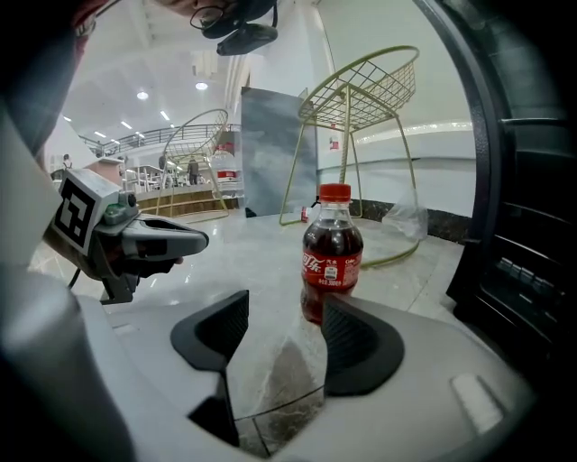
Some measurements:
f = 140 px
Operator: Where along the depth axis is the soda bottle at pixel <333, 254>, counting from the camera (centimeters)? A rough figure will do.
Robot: about 11 centimetres
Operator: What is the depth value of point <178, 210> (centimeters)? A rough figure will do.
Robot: about 106 centimetres
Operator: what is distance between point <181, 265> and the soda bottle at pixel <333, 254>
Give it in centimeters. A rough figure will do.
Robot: about 35 centimetres
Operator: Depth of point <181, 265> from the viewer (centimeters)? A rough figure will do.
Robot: about 28 centimetres
